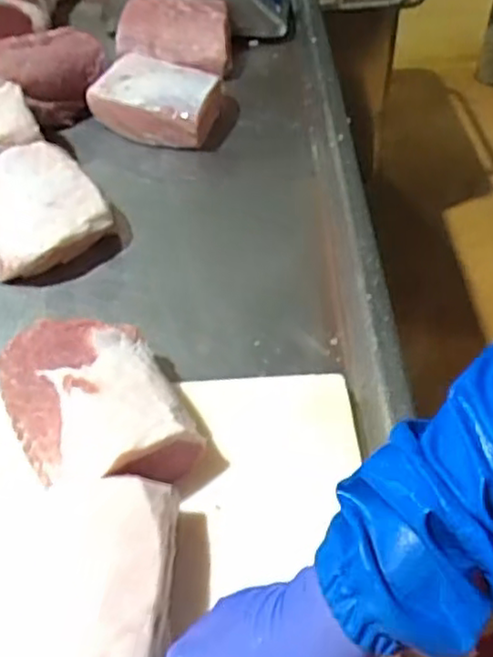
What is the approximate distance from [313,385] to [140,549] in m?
0.216

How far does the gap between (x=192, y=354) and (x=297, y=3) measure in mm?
742

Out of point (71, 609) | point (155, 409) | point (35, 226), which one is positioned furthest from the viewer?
point (35, 226)

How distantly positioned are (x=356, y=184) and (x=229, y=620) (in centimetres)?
54.3

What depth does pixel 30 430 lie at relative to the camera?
0.535 m

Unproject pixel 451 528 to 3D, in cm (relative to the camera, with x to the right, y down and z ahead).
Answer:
(9.1, 8.9, 31.5)

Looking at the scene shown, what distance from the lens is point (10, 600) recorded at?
1.533 ft

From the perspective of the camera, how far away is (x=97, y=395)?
1.690 feet

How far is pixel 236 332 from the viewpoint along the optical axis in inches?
26.23

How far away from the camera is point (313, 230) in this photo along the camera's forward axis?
30.02 inches

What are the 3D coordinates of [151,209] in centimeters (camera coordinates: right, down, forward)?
(-10.8, -13.6, 79.1)

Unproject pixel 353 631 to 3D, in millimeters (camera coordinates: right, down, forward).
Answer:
(50, 140, 331)

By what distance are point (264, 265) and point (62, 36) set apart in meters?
0.422

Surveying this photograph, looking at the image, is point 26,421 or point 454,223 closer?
point 26,421

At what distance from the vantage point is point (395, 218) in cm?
184.3

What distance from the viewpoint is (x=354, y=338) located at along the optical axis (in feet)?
2.129

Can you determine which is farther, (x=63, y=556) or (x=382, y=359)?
(x=382, y=359)

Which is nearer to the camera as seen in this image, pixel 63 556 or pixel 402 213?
pixel 63 556

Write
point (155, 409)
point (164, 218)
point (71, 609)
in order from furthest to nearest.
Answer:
point (164, 218)
point (155, 409)
point (71, 609)

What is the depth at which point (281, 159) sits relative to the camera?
2.782 ft

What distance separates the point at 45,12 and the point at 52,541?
2.746ft

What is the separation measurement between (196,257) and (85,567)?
0.363 m

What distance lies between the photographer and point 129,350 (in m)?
0.565
